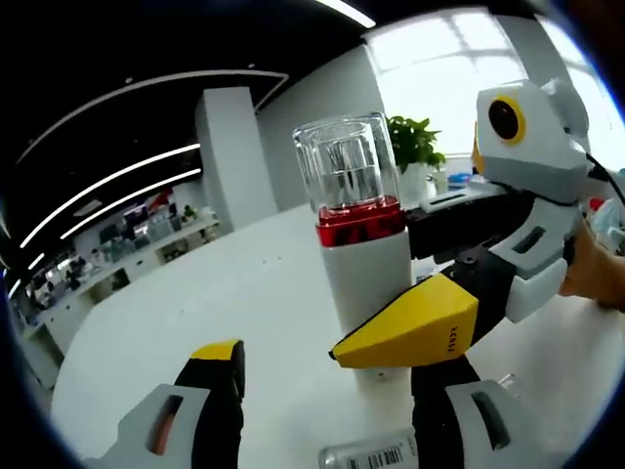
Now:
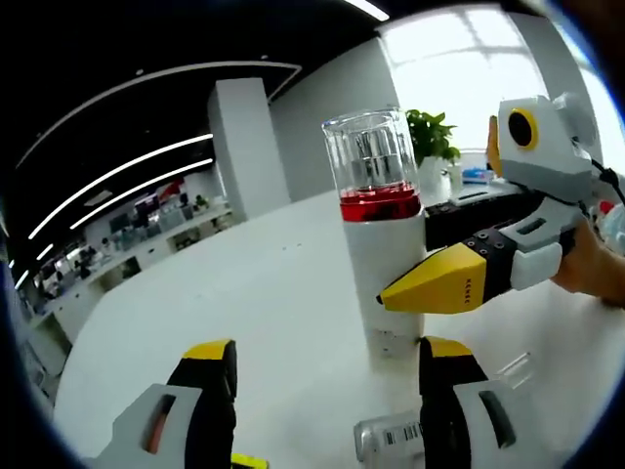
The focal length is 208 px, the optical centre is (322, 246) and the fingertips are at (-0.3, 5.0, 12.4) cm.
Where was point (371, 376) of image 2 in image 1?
[358, 396]
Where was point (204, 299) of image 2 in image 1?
[189, 312]
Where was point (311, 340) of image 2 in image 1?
[291, 356]
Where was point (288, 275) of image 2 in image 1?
[269, 288]
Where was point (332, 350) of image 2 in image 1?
[312, 367]
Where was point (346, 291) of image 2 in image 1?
[326, 306]
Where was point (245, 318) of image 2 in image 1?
[231, 330]
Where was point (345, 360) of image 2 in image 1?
[325, 375]
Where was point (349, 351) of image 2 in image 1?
[329, 368]
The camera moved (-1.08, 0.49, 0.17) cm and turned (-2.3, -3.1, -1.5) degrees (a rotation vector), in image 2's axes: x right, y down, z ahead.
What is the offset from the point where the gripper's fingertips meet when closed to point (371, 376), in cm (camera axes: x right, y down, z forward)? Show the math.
Same point in image 1: (358, 396)
Lens distortion: too large to triangulate
Depth by eye ≈ 13.0 cm
Right of the camera ≈ 3.6 cm
Down from the camera ≈ 9.7 cm
From the fingertips = (right, down, depth) − fingertips = (3.6, 9.7, 13.0) − (-0.3, 5.0, 12.4) = (3.9, 4.7, 0.6) cm
Is that point where the fingertips would close? no
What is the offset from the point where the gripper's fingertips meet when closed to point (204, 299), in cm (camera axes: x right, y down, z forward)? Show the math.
Same point in image 1: (189, 312)
Lens distortion: too large to triangulate
Depth by eye ≈ 29.7 cm
Right of the camera ≈ -19.6 cm
Down from the camera ≈ 8.8 cm
From the fingertips = (right, down, depth) − fingertips = (-19.6, 8.8, 29.7) − (-0.3, 5.0, 12.4) = (-19.3, 3.8, 17.3) cm
Is that point where the fingertips would close? no
